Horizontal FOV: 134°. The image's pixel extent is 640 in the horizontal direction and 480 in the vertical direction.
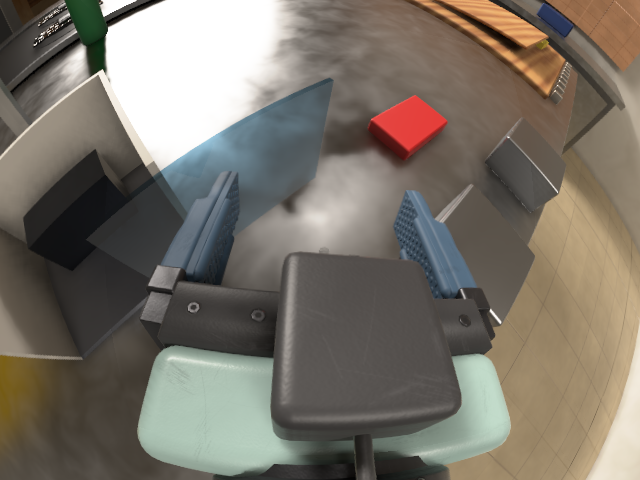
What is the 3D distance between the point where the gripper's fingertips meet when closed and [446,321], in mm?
103

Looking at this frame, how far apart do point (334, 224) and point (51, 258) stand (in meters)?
0.278

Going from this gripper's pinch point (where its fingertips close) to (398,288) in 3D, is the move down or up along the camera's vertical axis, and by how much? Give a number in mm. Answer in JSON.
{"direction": "down", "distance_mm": 33}

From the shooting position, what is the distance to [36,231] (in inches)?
5.61

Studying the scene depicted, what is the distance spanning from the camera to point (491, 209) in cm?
21.7

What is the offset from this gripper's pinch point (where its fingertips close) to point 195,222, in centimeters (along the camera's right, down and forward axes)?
(-5.2, 1.6, -5.1)

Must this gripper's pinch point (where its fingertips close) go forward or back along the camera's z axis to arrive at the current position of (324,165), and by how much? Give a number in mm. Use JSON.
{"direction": "forward", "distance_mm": 126}

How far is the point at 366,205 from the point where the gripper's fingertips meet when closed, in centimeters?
12.3

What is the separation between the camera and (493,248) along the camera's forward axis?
0.202m

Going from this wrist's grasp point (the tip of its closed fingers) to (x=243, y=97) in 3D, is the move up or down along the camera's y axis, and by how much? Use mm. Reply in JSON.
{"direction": "up", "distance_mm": 159}

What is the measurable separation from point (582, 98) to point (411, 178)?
2265 mm

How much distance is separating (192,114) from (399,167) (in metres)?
0.260

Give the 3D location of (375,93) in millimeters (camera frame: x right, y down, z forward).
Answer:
(78, -205, 341)

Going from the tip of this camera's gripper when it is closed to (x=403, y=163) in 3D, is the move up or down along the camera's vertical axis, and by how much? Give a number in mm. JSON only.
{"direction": "up", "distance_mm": 65}

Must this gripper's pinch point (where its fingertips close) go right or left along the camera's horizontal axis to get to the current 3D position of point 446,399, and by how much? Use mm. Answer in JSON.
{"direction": "right", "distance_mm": 19}

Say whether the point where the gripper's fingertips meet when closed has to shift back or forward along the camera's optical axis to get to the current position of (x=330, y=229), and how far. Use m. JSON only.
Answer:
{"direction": "forward", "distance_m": 0.100}

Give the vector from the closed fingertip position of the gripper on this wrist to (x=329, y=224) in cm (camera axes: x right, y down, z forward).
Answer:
(0.8, 0.9, 10.1)

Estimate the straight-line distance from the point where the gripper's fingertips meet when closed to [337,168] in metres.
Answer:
0.138

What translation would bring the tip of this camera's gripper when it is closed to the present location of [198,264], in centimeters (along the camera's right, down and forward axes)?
(-4.4, 3.2, -6.6)

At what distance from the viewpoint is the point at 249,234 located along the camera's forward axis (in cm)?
24.5
